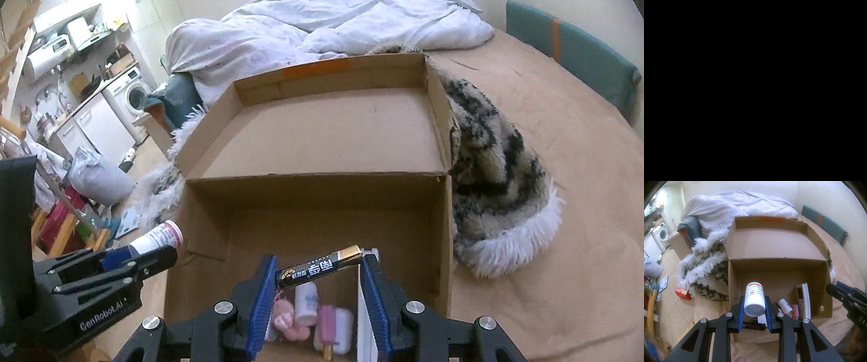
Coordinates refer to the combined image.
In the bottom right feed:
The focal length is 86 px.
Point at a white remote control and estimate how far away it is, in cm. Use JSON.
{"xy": [803, 300], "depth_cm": 22.7}
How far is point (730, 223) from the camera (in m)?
0.36
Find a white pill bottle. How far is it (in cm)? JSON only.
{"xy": [754, 298], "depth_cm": 9.8}
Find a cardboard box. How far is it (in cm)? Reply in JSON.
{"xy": [828, 278], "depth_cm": 19.2}
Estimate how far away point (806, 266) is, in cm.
24.3
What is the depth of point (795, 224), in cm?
27.2
